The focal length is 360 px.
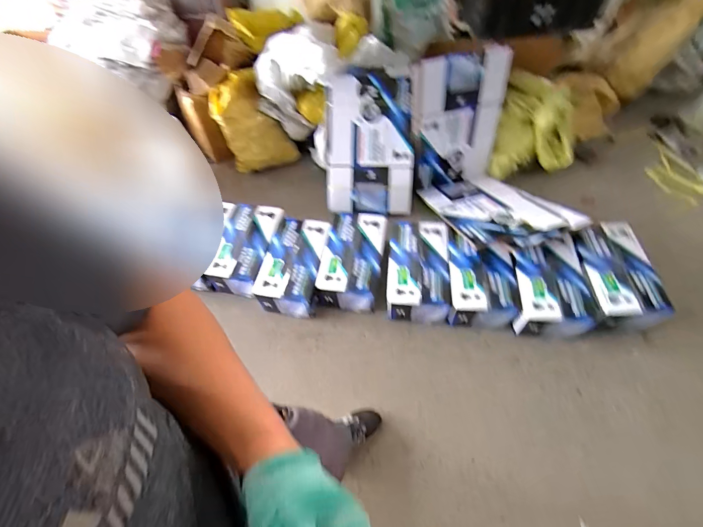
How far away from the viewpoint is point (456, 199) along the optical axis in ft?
5.785

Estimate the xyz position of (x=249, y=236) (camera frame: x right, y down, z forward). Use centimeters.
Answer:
(-45.5, -12.3, 159.3)

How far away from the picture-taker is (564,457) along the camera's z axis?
3.919 feet

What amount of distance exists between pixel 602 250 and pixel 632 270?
127 millimetres

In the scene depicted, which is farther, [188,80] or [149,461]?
[188,80]

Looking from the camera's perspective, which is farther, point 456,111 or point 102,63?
point 102,63

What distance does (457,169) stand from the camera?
73.68 inches

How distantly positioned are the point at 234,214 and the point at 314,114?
647 mm

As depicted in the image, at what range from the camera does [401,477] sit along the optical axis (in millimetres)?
1168

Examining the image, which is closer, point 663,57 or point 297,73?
point 297,73

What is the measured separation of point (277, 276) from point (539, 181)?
158.3cm

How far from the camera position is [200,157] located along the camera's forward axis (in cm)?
223.2

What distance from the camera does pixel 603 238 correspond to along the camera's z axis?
4.649ft

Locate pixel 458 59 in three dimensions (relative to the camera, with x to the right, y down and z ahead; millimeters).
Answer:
(472, -902, 1571)

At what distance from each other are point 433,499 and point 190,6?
237.5 cm

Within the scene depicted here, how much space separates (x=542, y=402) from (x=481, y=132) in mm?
1270

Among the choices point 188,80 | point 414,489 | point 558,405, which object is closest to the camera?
point 414,489

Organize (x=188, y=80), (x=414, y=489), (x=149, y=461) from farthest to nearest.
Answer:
1. (x=188, y=80)
2. (x=414, y=489)
3. (x=149, y=461)

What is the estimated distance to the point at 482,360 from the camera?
1387 mm

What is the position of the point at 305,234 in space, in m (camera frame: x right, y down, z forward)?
(-0.198, -0.127, 1.540)

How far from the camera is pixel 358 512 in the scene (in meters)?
0.251

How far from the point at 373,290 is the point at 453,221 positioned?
0.494 m

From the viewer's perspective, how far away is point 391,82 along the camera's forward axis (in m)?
1.773
